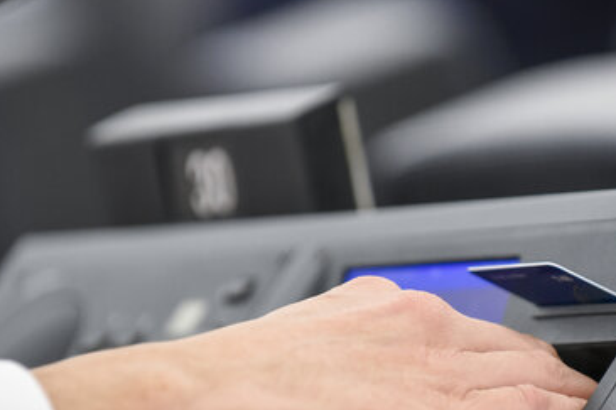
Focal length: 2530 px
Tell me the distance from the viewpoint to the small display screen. The small display screen sits about 41.4 in away.
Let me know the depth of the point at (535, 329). Its depth is about 39.0 in.
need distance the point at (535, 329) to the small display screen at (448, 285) Just about 2.8 in.
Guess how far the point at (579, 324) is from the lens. Its depth is about 38.5 in.
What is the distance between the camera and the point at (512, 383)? It's 37.1 in away.
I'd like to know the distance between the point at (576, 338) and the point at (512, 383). About 1.7 in, straight-line.
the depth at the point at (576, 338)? 38.3 in from the camera.
